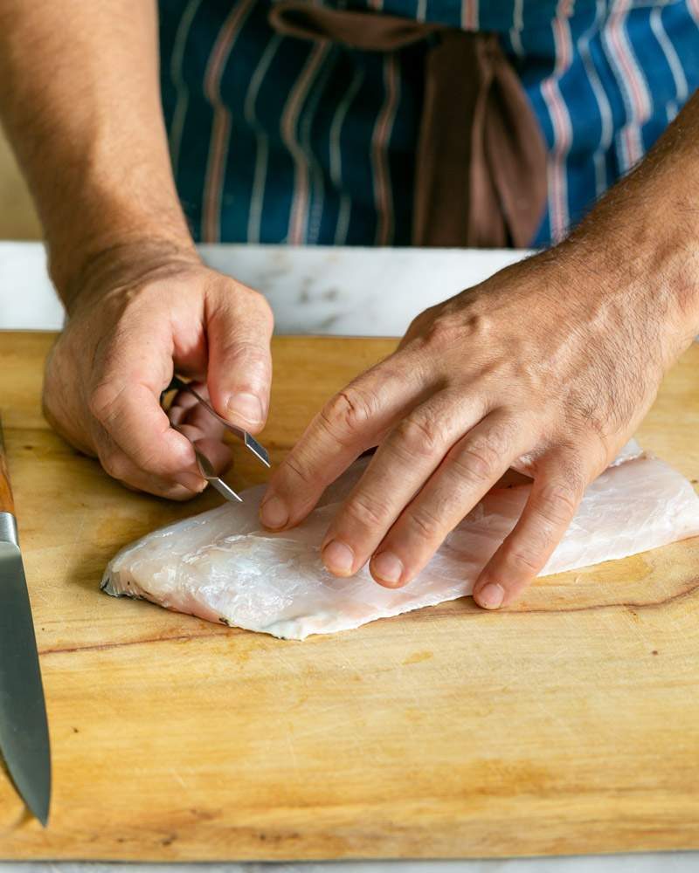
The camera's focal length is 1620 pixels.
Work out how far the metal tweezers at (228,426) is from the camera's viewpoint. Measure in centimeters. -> Around 61.2 cm.
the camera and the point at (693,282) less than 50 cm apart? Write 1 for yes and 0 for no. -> 0
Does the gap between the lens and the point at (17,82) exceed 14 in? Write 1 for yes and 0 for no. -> 1
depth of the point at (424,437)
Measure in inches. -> It's 23.0 in away.
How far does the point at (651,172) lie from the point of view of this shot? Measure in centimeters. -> Depth: 66.6 cm.
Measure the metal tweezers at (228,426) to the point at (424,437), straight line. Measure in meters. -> ~0.078 m
